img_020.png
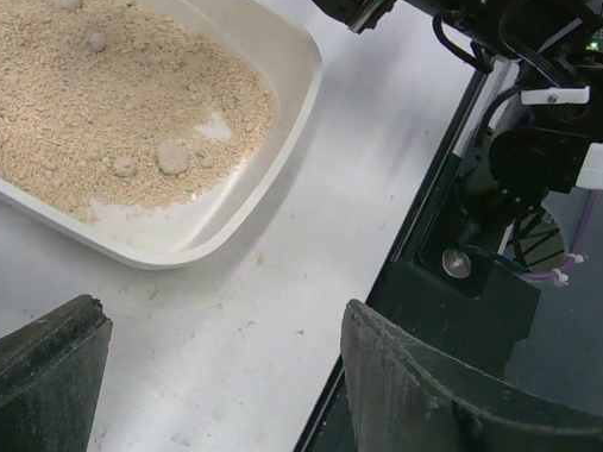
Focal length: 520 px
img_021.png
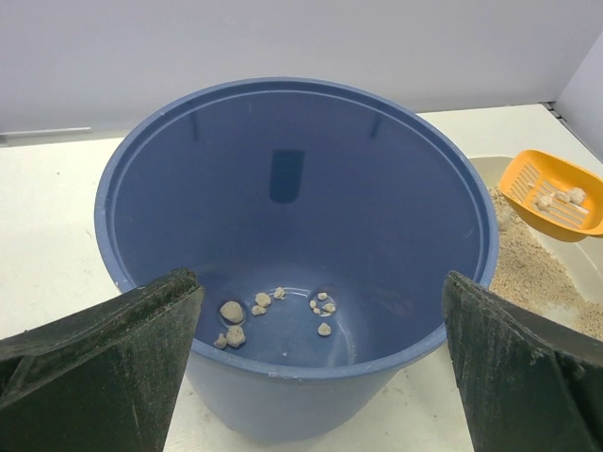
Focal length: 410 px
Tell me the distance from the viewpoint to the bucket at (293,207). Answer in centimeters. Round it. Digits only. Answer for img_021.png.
43
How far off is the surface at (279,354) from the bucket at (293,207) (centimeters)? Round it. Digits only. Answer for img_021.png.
17
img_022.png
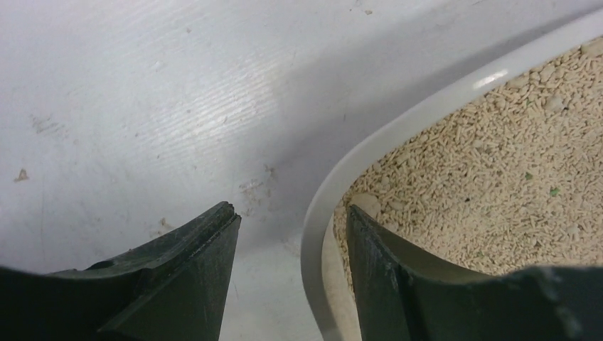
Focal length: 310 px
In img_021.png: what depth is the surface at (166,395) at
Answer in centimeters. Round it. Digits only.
12
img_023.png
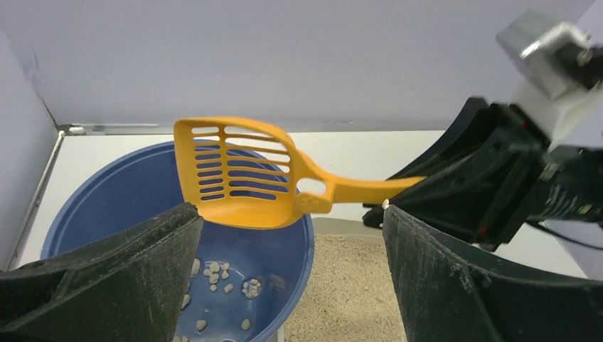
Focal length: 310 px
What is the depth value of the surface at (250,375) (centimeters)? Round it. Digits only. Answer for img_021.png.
19
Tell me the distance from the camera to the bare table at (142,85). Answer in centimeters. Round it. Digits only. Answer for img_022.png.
18
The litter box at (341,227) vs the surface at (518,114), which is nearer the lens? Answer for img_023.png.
surface at (518,114)
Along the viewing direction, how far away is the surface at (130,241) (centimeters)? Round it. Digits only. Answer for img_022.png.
21
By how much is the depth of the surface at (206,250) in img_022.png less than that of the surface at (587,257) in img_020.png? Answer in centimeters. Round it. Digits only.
47
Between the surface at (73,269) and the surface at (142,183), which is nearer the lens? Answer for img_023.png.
surface at (73,269)
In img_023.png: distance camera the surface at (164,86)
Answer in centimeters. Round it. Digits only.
68
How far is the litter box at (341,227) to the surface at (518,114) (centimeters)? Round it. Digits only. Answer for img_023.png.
42
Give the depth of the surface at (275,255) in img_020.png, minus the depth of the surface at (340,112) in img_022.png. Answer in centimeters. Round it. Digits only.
27
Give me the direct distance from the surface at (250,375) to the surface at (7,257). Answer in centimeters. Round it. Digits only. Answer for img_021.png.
47
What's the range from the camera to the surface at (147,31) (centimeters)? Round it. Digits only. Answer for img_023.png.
58
